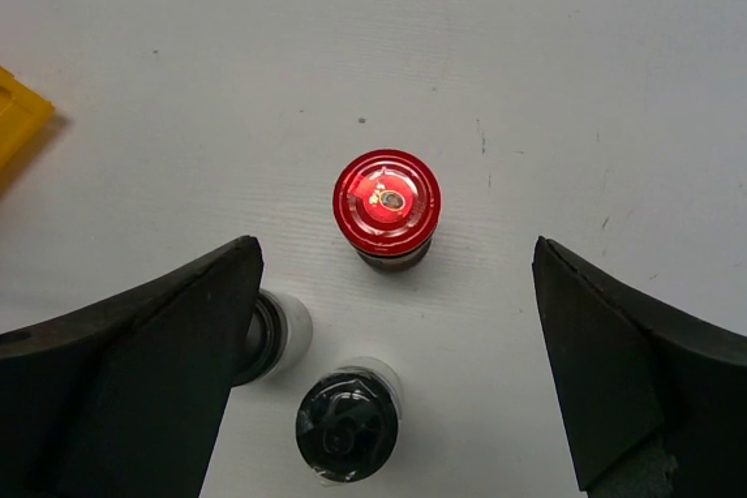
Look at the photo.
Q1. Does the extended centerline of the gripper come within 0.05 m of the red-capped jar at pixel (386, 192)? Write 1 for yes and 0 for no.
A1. 0

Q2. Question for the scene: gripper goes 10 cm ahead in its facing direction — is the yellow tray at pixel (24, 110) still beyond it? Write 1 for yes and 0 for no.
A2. 1

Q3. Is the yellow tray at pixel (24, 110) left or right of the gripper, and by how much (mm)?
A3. Left by 323 mm.

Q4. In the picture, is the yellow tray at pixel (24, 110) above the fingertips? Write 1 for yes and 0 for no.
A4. 1.

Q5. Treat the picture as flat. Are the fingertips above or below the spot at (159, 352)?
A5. Above.

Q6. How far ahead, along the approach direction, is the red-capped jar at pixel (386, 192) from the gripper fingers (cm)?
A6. 11.5 cm.

